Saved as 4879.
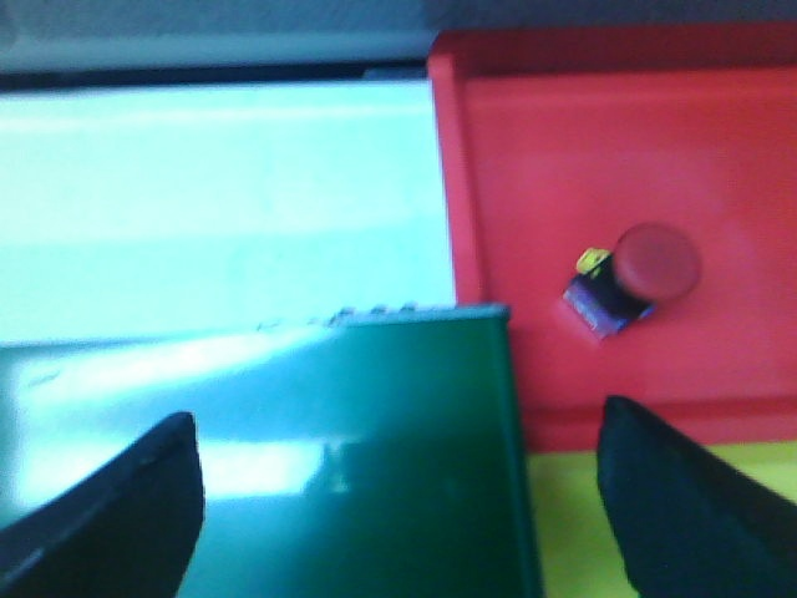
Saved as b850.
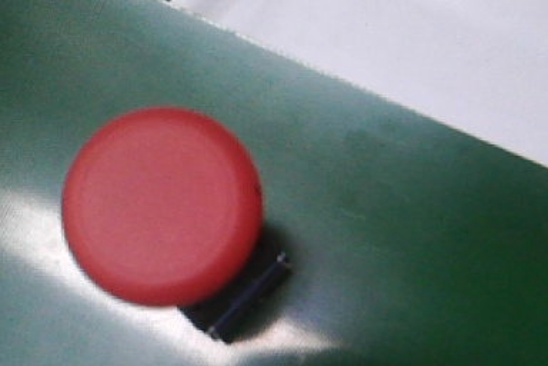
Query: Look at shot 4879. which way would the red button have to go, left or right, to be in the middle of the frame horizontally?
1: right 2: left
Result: 2
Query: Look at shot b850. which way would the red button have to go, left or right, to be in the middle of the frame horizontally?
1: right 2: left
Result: 1
